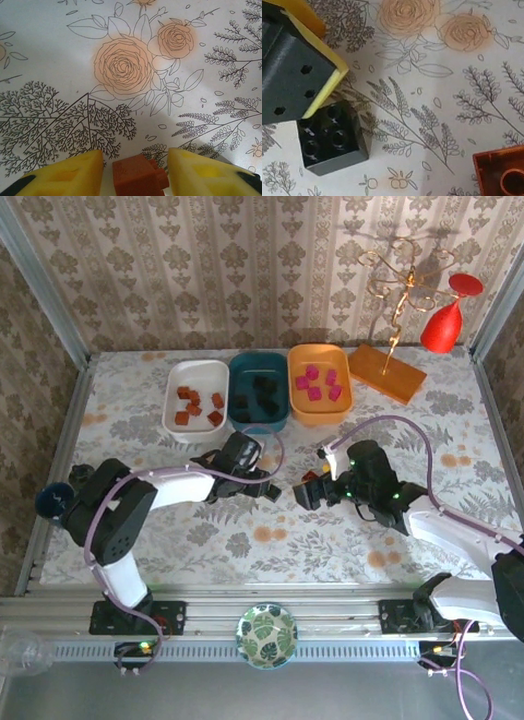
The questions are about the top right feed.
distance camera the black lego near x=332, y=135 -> 207 mm.
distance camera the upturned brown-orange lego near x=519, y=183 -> 174 mm.
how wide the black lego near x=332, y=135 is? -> 34 mm.
